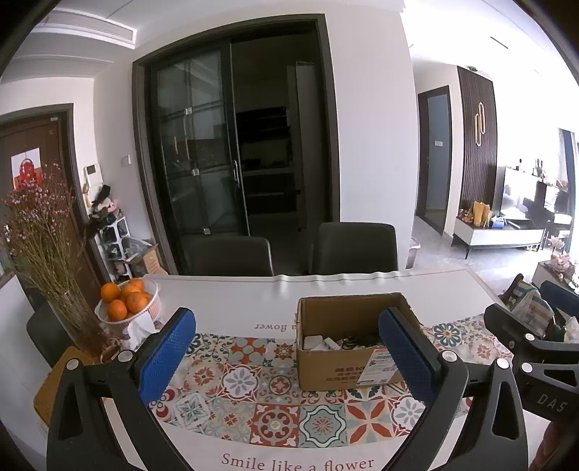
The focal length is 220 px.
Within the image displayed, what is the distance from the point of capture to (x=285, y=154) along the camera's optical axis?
3.176 m

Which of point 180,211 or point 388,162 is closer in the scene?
point 388,162

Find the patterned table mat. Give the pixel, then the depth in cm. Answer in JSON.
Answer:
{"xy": [253, 398], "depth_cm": 39.6}

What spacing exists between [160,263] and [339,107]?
1.982 m

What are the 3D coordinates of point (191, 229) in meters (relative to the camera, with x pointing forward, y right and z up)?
(1.860, -0.857, 0.150)

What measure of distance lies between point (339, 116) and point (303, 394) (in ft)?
4.869

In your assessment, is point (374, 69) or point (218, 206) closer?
point (374, 69)

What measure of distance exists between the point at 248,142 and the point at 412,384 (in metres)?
3.499

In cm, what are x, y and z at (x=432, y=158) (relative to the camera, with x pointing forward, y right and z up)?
(293.4, 244.7, 147.1)

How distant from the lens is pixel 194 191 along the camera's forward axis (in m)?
1.693

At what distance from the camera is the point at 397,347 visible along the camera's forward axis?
88 millimetres

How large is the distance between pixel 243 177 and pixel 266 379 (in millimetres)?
3312

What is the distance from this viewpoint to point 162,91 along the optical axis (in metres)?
1.281

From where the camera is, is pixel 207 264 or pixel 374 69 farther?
pixel 374 69

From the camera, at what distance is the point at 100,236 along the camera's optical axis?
1.553m

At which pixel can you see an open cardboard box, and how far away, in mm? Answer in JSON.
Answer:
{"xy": [346, 362], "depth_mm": 345}

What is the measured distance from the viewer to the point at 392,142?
1301 millimetres

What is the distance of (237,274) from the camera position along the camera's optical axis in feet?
2.908

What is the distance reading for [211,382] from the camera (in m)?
0.432
